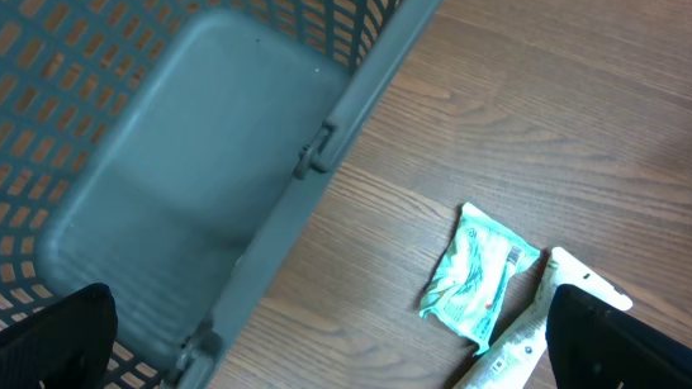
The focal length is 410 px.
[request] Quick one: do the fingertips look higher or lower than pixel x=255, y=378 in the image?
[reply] Higher
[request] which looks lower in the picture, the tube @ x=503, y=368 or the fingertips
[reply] The tube @ x=503, y=368
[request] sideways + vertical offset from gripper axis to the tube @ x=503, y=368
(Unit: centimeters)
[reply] Right by 16.4 cm, down by 25.9 cm
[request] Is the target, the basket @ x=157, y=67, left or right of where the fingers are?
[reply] Left
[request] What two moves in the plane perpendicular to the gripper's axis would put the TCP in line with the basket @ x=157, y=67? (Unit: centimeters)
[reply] Left by 19.0 cm, down by 3.7 cm
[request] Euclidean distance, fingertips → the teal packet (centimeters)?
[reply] 35.3 cm
